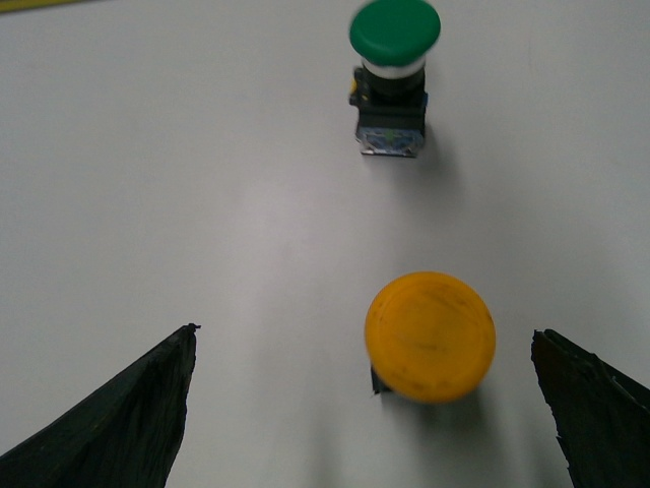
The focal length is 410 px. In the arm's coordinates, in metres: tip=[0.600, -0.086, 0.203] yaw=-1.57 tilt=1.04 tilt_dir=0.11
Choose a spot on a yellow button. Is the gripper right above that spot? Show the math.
Yellow button: at (430, 325)
Going straight down, the gripper lands at: (364, 361)
Gap right in the image: about 0.020 m
Gap up in the image: about 0.009 m
Image right, in the arm's axes = (cos(yaw), sin(yaw)) = (cos(-1.57), sin(-1.57)) = (0.001, -1.000)
Image up, in the arm's axes = (-sin(yaw), cos(yaw)) = (1.000, 0.001)
Move = gap right * image right + gap up * image up = 0.020 * (0.001, -1.000) + 0.009 * (1.000, 0.001) = (0.009, -0.020) m
New position = tip + move = (0.600, -0.086) + (0.009, -0.020) = (0.609, -0.106) m
Distance to move = sqrt(0.009^2 + (-0.020)^2) = 0.022 m
Lined up (within 0.02 m)? 0.022 >= 0.02, so no
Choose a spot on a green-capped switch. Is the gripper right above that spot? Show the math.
Green-capped switch: at (393, 33)
Going straight down, the gripper lands at: (364, 361)
Gap right in the image: about 0.018 m
Gap up in the image: about 0.133 m
Image right, in the arm's axes = (cos(yaw), sin(yaw)) = (cos(-1.57), sin(-1.57)) = (0.001, -1.000)
Image up, in the arm's axes = (-sin(yaw), cos(yaw)) = (1.000, 0.001)
Move = gap right * image right + gap up * image up = 0.018 * (0.001, -1.000) + 0.133 * (1.000, 0.001) = (0.133, -0.018) m
New position = tip + move = (0.600, -0.086) + (0.133, -0.018) = (0.733, -0.104) m
Distance to move = sqrt(0.133^2 + (-0.018)^2) = 0.134 m
Lined up (within 0.02 m)? 0.134 >= 0.02, so no
